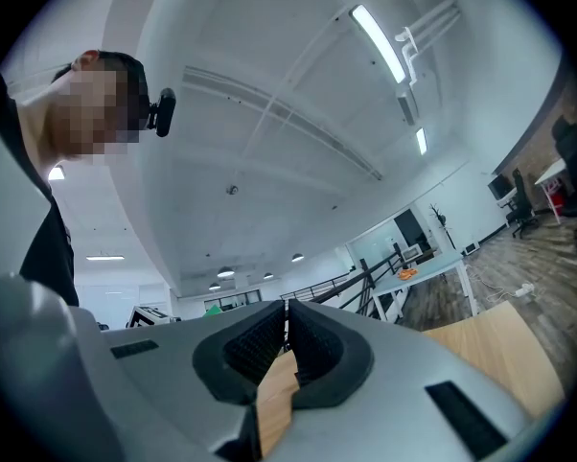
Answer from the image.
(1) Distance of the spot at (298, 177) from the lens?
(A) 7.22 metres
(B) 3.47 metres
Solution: B
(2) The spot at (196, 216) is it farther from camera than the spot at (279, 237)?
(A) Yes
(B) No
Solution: B
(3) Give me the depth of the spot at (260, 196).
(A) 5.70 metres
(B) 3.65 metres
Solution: B
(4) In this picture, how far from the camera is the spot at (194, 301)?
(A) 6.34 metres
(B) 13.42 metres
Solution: A
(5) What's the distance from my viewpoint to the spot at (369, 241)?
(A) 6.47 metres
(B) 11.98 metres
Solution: A
